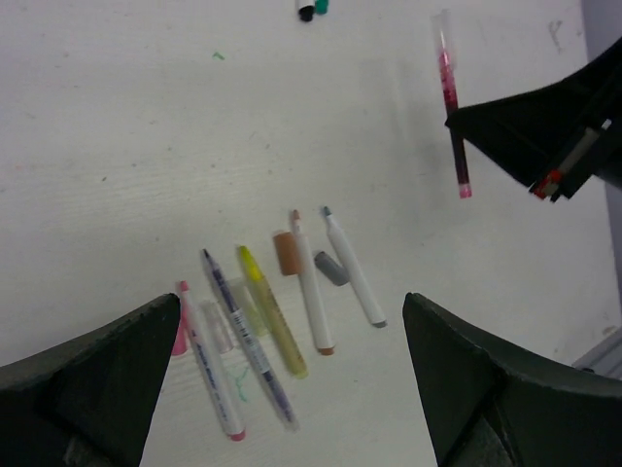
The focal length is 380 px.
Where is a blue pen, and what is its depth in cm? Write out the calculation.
Position in the image: (251, 345)
Edges: (203, 251), (294, 430)
Apparent size = √((294 - 203)² + (430 - 251)²) = 201 px
True size ≈ 14.7 cm
Distance = focal length × true size / apparent size = 380 × 14.7 / 201 = 27.8 cm
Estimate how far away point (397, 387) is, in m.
0.331
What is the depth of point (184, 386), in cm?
23.8
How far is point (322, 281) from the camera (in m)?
0.293
